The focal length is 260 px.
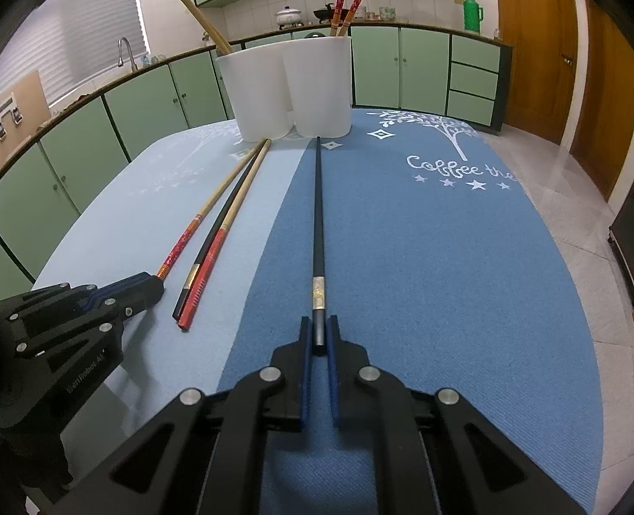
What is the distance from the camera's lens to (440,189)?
0.190 metres

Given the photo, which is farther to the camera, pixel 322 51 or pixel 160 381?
pixel 322 51

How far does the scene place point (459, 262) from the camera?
0.140 meters

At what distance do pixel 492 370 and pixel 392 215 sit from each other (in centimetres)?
12.1

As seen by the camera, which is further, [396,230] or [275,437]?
[396,230]

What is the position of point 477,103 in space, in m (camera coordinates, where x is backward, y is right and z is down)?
(-1.342, 1.172, -1.140)

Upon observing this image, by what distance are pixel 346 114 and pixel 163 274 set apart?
0.802 feet

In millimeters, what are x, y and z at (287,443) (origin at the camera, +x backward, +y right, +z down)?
(-87, -13, 79)

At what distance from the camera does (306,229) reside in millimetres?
172

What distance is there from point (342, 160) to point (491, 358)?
20.5 centimetres

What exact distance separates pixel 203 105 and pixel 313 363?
194.1cm

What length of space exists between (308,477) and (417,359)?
0.073 meters

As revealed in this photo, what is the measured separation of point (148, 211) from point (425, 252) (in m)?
0.259

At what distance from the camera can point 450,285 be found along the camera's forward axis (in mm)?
131

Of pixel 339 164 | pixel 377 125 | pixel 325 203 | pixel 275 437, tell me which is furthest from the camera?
pixel 377 125

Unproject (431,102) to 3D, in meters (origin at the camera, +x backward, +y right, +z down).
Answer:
(-1.513, 0.853, -1.164)

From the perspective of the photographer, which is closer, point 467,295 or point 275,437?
point 275,437

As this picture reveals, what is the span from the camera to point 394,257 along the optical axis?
0.149 meters

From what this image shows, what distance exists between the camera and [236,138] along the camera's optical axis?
31.3 centimetres

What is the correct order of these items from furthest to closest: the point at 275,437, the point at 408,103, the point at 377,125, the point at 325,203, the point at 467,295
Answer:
the point at 408,103 → the point at 377,125 → the point at 325,203 → the point at 467,295 → the point at 275,437

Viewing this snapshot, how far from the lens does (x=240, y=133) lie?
325mm

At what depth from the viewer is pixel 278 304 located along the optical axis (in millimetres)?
136

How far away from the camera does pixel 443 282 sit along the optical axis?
0.133 m
